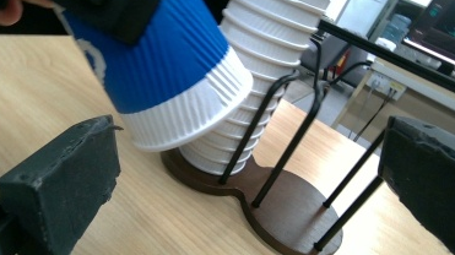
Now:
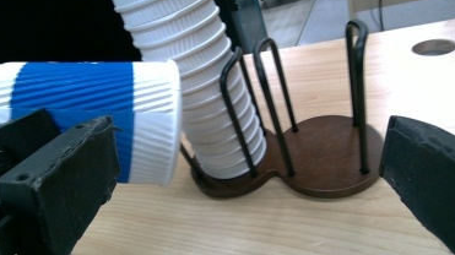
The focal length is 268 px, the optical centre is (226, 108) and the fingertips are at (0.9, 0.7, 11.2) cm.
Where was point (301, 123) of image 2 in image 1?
[285, 171]
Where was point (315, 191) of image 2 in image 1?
[268, 234]
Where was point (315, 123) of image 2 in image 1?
[294, 179]
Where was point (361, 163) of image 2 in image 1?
[319, 238]
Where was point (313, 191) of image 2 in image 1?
[265, 233]
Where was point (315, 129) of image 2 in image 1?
[291, 184]
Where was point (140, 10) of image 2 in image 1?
out of view
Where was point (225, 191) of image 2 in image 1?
[187, 176]
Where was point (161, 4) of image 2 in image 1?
out of view
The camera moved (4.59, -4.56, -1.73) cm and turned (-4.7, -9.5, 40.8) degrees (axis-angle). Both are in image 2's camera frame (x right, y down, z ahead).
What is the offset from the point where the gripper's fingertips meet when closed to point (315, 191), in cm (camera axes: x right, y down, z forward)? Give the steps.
In image 1: (268, 234)
Lens distortion: small
With the camera's turn undone = (268, 234) rotated by (4.7, 9.5, -40.8) degrees = (378, 142)
Parallax in x = 378 - 315 = 63 px
Pixels from centre = 378 - 226 = 152 px
Depth = (focal length * move right - pixels from centre * move ahead) / parallax = (268 * 4.59 - 152 * (-1.73)) / 63 = (1230.12 - (-262.96)) / 63 = 1493.08 / 63 = 23.7 cm
Right of the camera = (x - centre x) * depth / focal length = (315 - 226) * 23.7 / 268 = 7.9 cm
Down from the camera = (y - centre y) * depth / focal length = (191 - 108) * 23.7 / 268 = 7.3 cm
From the fingertips = (right, down, depth) - fingertips = (7.9, 7.3, 23.7) - (0.9, 0.7, 11.2) = (7.0, 6.6, 12.5) cm
Is that point where the fingertips would close? no
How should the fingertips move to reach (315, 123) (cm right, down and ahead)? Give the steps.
In image 1: (294, 179)
Lens distortion: small
With the camera's turn undone = (294, 179) rotated by (4.7, 9.5, -40.8) degrees = (364, 81)
Parallax in x = 364 - 315 = 49 px
Pixels from centre = 364 - 226 = 138 px
Depth = (focal length * move right - pixels from centre * move ahead) / parallax = (268 * 4.59 - 138 * (-1.73)) / 49 = (1230.12 - (-238.74)) / 49 = 1468.86 / 49 = 30.0 cm
Right of the camera ~ 10.1 cm
Down from the camera ~ 1.6 cm
From the fingertips = (right, down, depth) - fingertips = (10.1, 1.6, 30.0) - (0.9, 0.7, 11.2) = (9.2, 0.9, 18.8) cm
Is that point where the fingertips would close? no
